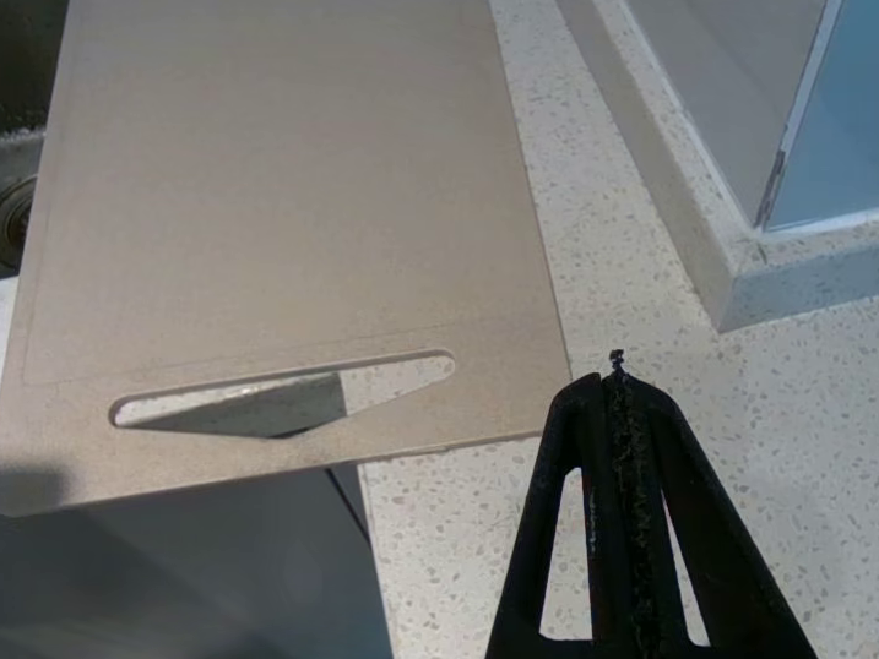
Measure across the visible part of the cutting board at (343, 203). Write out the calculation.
Actual size ≈ 26.6 cm
Edges: (25, 253), (524, 176)
Size in the image = √((524 - 25)² + (253 - 176)²) = 505 px
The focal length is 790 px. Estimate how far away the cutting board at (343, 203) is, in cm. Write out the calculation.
Distance = focal length · actual size / size in the image = 790 · 26.6 / 505 = 41.6 cm
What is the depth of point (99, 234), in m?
0.416
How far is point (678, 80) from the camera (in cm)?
37.7
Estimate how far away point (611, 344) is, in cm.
36.3
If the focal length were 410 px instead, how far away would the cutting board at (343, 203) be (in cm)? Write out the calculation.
Distance = focal length · actual size / size in the image = 410 · 26.6 / 505 = 21.6 cm
